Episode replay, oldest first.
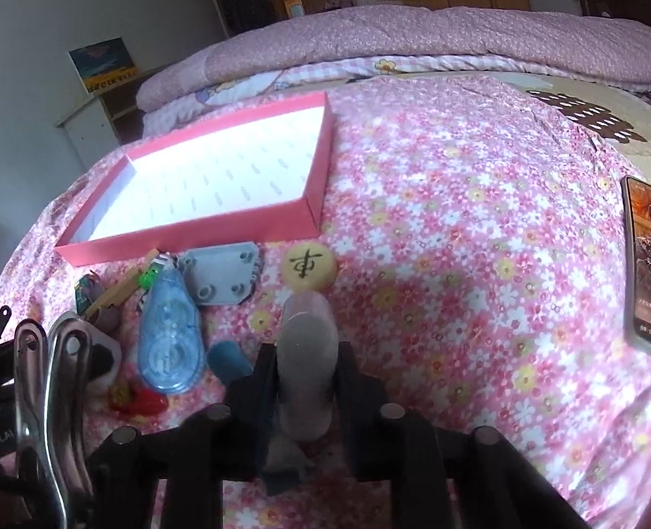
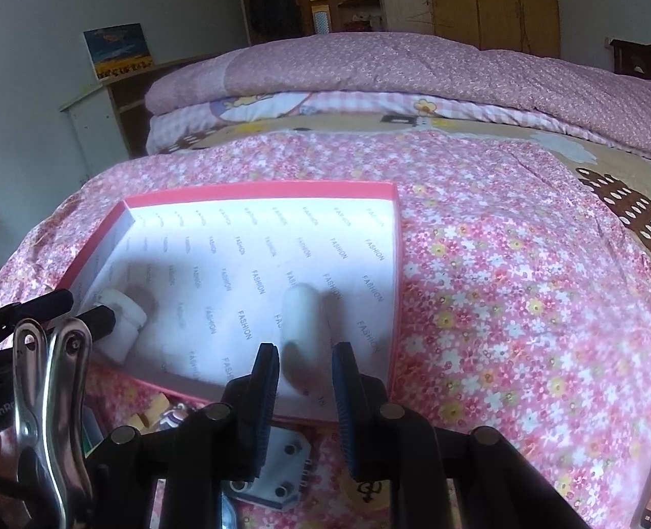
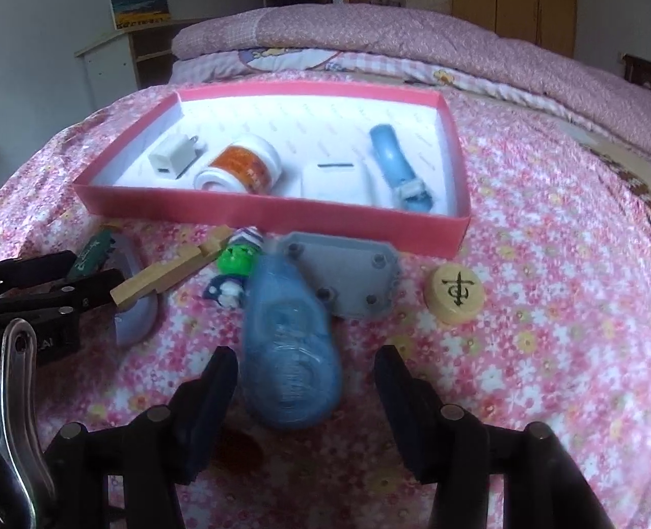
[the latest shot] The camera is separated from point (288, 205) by sixteen centimetres.
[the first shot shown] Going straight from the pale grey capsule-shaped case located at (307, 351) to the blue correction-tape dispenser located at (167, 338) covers ten centimetres.
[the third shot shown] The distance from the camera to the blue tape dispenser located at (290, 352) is twelve centimetres.
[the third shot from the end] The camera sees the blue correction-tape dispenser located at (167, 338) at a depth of sixteen centimetres.
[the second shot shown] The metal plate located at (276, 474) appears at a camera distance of thirteen centimetres.
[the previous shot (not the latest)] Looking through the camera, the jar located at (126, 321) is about eighteen centimetres away.
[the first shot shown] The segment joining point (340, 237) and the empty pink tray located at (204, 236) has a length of nine centimetres.
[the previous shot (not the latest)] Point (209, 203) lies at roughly twenty-seven centimetres from the camera.
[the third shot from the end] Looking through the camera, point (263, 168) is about twenty-seven centimetres away.
